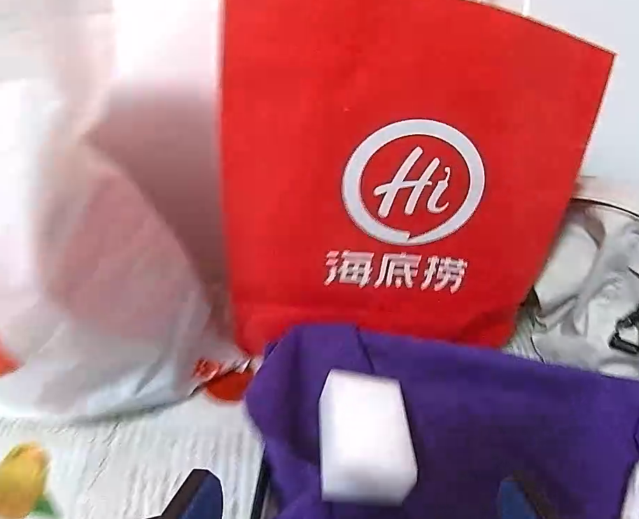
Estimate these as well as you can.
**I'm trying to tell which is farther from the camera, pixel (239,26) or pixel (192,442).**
Pixel (192,442), it's more distant.

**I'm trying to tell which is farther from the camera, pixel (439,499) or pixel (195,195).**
Pixel (195,195), it's more distant.

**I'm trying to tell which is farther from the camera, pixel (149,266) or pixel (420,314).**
Pixel (420,314), it's more distant.

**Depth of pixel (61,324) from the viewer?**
I'd say 7.4 inches.

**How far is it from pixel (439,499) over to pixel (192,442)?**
~6.7 inches

